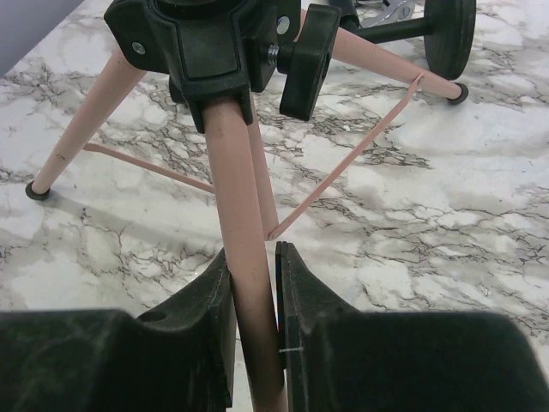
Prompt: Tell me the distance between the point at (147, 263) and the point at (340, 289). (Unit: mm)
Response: 169 mm

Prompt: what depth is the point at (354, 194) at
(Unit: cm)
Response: 31.0 cm

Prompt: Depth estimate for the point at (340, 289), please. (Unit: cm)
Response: 27.1 cm

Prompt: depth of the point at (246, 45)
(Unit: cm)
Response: 10.2 cm

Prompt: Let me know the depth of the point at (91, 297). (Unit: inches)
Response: 11.3 in

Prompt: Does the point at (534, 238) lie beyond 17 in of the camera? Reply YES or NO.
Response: NO

